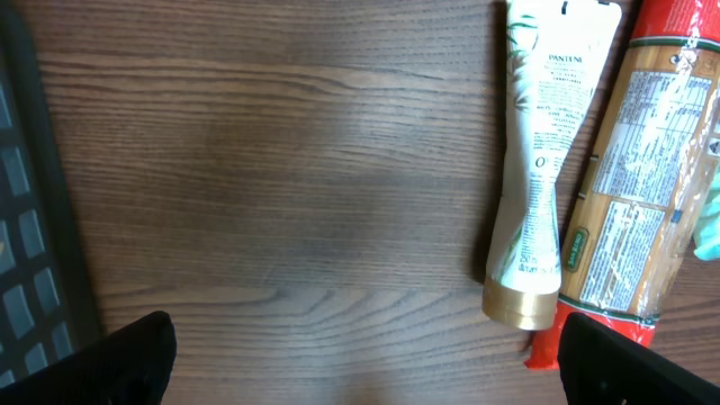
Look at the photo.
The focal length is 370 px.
[request] Say whether the white Pantene tube near (560, 32) is left of the gripper. Yes or no?
[reply] no
[request] Which way, up or down in the wrist camera picture, should the jaws move so they point straight at the white Pantene tube near (560, 32)? Tell me briefly.
[reply] I'd say up.
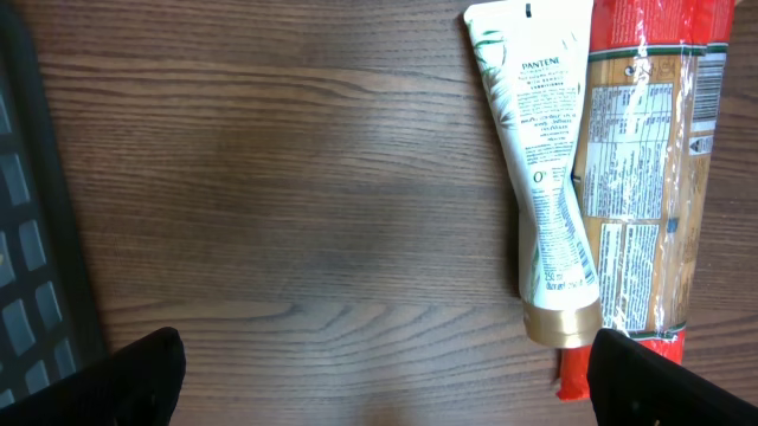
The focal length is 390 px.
[request] Say whether the printed barcode near (712, 63) is left of the gripper. Yes or no?
[reply] no
[request] Which way, up or down in the wrist camera picture, should the jaws move so they point straight at the long package near (659, 40)? Tell me briefly.
[reply] I'd say up.
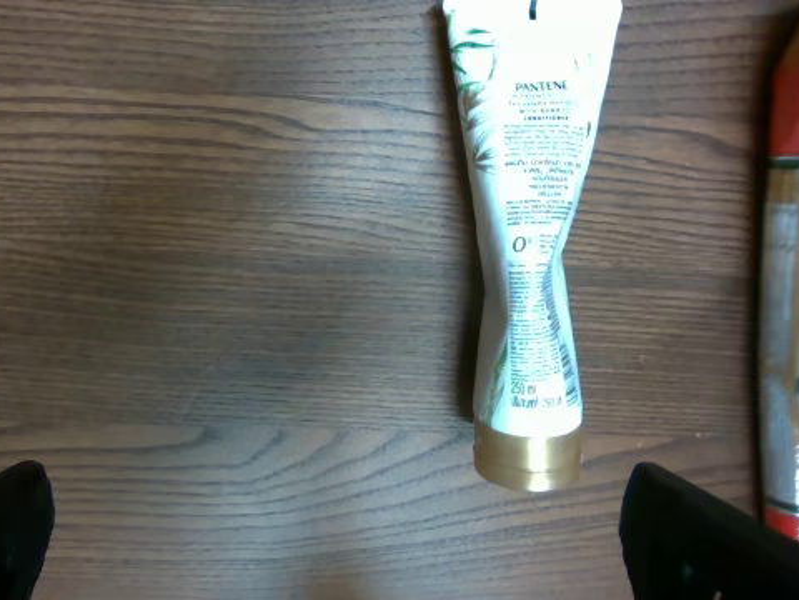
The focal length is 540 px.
[request] Say whether the white Pantene tube near (531, 49) is left of the gripper. Yes or no?
[reply] no
[request] Which way, up or down in the wrist camera picture, should the jaws move so they point straight at the white Pantene tube near (531, 49)? Tell me briefly.
[reply] I'd say up.
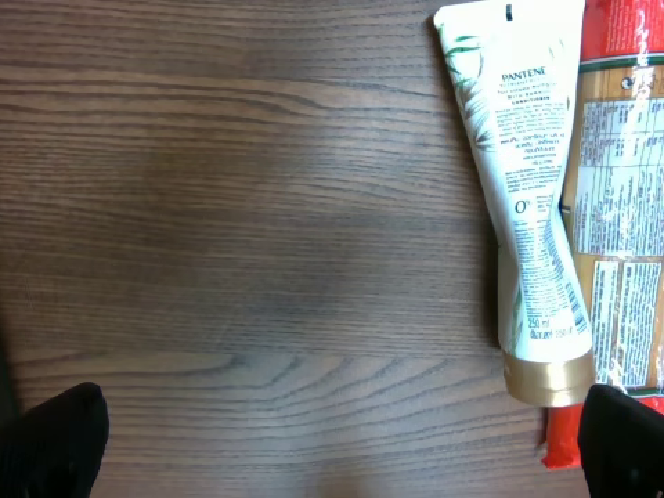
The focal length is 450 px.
[request] Say whether the long package near (661, 47) is left of the gripper. Yes or no?
[reply] no
[request] Which way, up or down in the wrist camera picture, should the jaws move so they point straight at the white Pantene tube near (511, 40)? Tell me briefly.
[reply] I'd say up.
